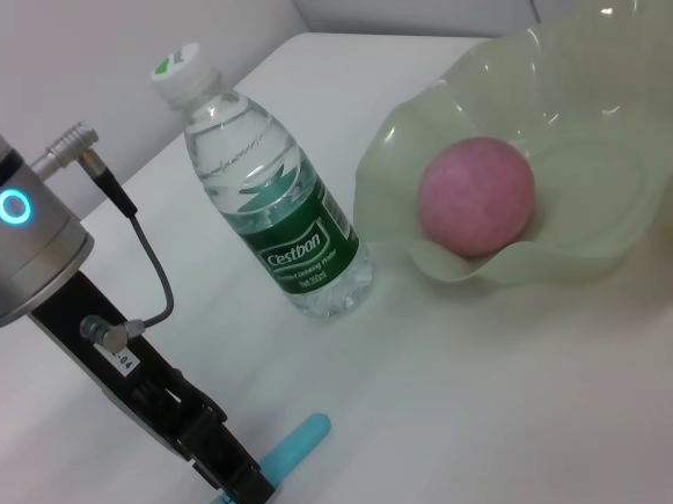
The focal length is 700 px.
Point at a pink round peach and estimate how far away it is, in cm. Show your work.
Pixel: (477, 194)
Opposite edges: (427, 168), (527, 225)
Span in the image = √((527 - 427)² + (225 - 168)²) = 115 px
Real span ≈ 6.2 cm
Depth = focal length · real span / span in the image = 700 · 6.2 / 115 = 37.7 cm
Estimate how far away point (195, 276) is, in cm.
56.7
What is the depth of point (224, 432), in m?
0.319
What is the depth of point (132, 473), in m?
0.437
